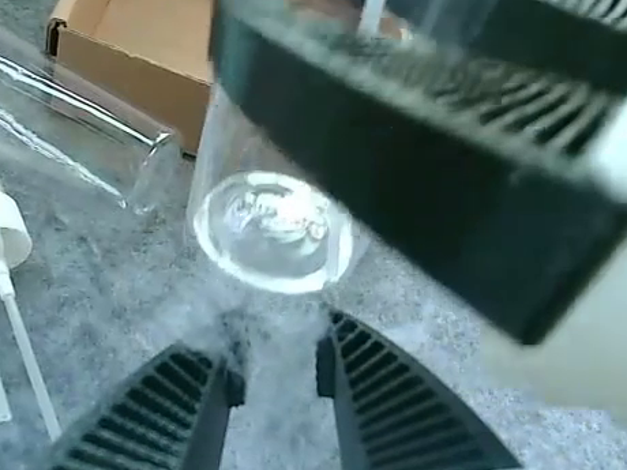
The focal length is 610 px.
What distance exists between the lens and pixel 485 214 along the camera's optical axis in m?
0.066

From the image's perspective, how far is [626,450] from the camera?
253mm

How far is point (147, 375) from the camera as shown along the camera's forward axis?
0.111m

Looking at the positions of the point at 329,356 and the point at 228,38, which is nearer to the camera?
the point at 228,38

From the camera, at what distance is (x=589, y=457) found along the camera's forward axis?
0.243 metres

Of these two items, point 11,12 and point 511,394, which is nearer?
point 511,394

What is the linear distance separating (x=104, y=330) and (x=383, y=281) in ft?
0.382

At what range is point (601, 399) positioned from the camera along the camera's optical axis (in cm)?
7.2

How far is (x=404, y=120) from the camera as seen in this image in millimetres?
68

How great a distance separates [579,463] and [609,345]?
0.656 feet

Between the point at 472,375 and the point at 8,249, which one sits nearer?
the point at 8,249

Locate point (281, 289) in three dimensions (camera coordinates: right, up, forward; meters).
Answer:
(-0.007, -0.011, 0.125)

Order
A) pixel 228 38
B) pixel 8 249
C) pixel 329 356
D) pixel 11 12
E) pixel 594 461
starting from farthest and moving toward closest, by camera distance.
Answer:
pixel 11 12 > pixel 594 461 > pixel 8 249 > pixel 329 356 > pixel 228 38

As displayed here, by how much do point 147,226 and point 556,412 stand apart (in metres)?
0.177

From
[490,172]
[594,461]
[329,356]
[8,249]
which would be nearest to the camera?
[490,172]

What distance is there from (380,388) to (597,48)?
0.223ft

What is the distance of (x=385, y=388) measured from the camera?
10.9cm

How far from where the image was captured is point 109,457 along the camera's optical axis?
0.090m

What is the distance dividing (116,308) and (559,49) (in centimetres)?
15.5

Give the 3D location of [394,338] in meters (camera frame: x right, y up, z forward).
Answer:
(0.032, -0.040, 0.242)

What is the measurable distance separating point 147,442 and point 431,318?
178 millimetres

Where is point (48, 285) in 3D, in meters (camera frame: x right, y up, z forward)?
(-0.087, -0.017, 0.200)

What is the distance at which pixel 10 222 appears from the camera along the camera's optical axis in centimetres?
18.8
